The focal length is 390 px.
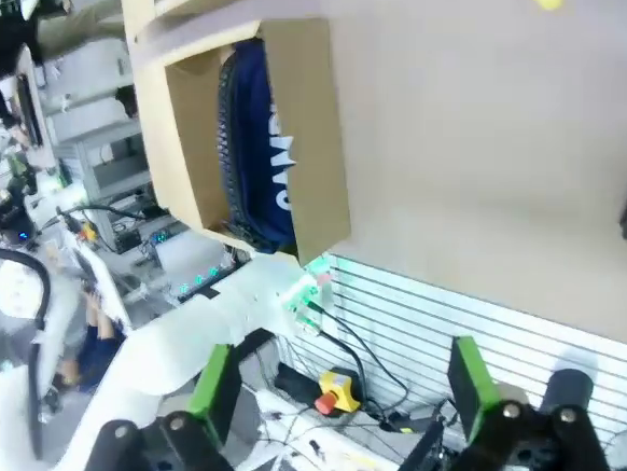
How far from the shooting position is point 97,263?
2005 millimetres

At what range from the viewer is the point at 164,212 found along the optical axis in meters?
2.182

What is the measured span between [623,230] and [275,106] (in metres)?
0.300

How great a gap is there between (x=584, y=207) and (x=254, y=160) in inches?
11.78

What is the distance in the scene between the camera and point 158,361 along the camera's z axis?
1.738 feet

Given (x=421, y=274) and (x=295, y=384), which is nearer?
(x=421, y=274)

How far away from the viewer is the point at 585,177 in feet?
0.806

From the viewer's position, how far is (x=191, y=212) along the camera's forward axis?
1.675 ft

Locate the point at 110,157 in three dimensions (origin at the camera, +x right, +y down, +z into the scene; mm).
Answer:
(-1433, -555, 2454)

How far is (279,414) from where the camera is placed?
904mm

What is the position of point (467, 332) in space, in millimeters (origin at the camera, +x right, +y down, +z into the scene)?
(246, 155, 577)

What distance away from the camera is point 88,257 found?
2.090m

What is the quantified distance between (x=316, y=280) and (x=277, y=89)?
45.7cm

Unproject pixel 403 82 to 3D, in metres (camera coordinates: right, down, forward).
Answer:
(0.079, -0.137, 0.322)

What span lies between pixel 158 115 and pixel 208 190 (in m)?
0.131

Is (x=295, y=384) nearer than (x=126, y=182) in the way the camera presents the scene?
Yes

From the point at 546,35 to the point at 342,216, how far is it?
279 mm

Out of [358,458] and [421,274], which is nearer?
[421,274]

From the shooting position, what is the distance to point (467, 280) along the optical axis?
36.1 cm

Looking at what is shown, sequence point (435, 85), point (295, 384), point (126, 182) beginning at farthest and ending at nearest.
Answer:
point (126, 182) → point (295, 384) → point (435, 85)

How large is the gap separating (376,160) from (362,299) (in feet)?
1.198

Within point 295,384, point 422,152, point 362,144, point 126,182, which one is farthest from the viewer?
point 126,182

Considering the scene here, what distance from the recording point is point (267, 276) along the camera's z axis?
0.704 meters
